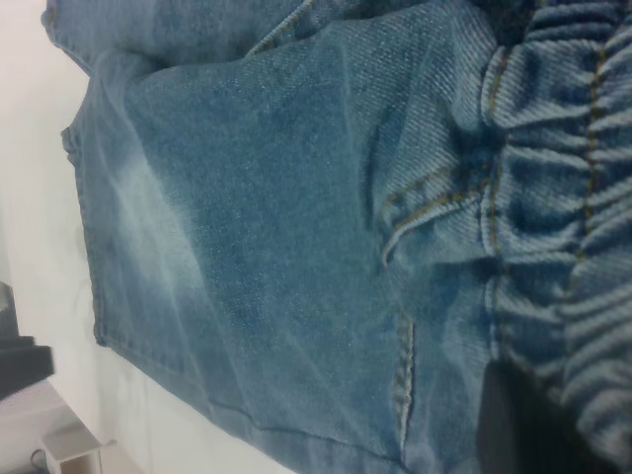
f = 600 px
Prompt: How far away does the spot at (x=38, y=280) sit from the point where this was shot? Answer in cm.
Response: Its depth is about 76.5 cm.

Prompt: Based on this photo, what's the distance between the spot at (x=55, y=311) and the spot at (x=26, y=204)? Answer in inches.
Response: ~5.7 in

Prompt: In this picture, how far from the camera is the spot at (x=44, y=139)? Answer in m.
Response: Around 0.615 m.

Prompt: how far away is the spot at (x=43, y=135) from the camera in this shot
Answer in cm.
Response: Its depth is about 61.2 cm.

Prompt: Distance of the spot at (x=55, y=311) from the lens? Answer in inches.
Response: It's 27.7 in away.

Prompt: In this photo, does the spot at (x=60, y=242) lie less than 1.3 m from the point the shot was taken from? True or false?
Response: True.

